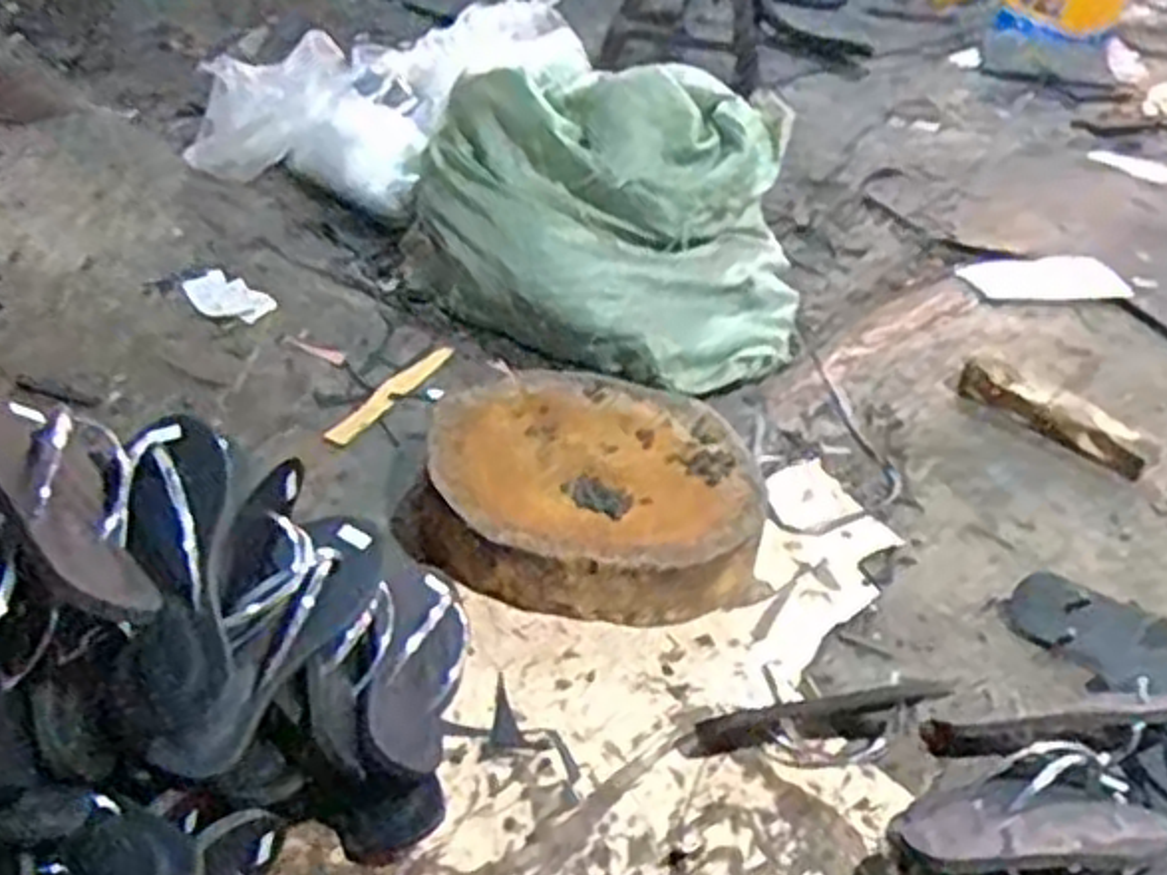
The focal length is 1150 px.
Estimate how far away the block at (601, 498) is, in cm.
122.8
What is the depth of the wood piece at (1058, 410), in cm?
152.9
